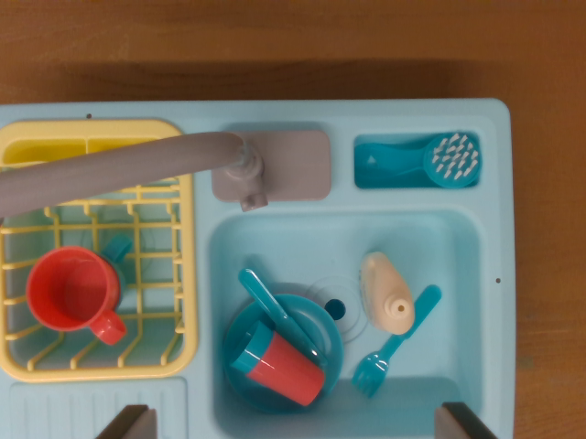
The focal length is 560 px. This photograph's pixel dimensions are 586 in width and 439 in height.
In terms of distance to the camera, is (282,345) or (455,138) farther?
(282,345)

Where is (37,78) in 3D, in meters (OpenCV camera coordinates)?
(-0.227, -0.129, 0.495)

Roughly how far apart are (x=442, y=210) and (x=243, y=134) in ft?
0.52

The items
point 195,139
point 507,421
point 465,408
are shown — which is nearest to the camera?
point 465,408

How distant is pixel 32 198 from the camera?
0.21 m

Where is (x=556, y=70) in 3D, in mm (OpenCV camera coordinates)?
(233, -139, 508)

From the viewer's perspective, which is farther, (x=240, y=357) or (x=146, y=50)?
(x=146, y=50)

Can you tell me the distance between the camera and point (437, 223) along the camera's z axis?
1.536 feet

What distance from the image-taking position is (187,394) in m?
0.41

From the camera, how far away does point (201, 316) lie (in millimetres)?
404

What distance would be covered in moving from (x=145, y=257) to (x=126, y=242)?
36 mm

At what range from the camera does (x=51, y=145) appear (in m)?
0.41

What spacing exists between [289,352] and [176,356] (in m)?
0.09

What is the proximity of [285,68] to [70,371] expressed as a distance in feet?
0.99

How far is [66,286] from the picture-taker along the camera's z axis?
426 millimetres

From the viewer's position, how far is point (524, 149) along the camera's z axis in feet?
1.67

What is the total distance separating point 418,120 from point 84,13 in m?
0.31

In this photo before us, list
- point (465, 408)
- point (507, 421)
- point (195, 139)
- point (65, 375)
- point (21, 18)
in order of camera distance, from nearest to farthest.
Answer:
point (465, 408) < point (195, 139) < point (65, 375) < point (507, 421) < point (21, 18)

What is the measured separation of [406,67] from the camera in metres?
0.50

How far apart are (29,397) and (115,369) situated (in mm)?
65

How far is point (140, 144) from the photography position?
0.23 metres

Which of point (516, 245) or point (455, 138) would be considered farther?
point (516, 245)

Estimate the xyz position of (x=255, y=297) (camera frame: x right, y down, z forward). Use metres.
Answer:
(-0.033, 0.058, 0.447)
